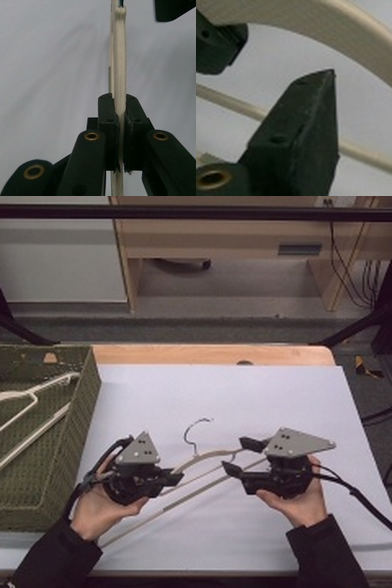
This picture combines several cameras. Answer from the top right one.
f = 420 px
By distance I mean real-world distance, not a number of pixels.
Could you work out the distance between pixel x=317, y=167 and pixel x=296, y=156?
0.6 inches
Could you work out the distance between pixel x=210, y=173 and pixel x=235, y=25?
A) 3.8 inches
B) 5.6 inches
A
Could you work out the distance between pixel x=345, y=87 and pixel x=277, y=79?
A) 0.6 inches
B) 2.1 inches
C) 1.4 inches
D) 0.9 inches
B
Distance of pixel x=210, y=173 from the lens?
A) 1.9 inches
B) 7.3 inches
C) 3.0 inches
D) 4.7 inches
C
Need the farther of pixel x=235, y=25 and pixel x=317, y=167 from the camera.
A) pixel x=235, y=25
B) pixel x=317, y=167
A
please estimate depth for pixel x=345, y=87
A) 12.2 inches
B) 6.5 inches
A
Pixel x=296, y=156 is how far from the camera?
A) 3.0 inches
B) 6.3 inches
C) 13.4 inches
A
